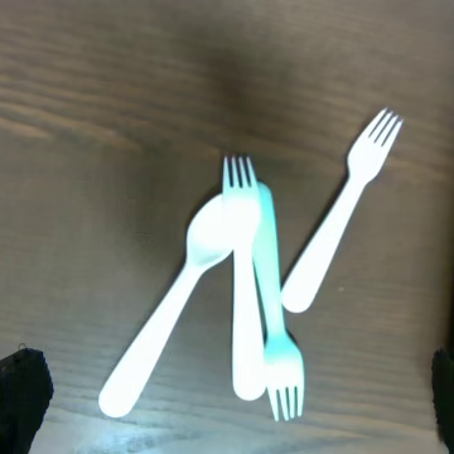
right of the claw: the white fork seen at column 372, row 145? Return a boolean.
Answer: true
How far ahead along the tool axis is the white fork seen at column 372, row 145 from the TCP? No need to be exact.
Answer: About 23 cm.
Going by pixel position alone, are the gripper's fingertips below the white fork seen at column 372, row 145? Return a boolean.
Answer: True.
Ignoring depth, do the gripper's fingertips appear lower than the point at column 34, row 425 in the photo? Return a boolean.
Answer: False.
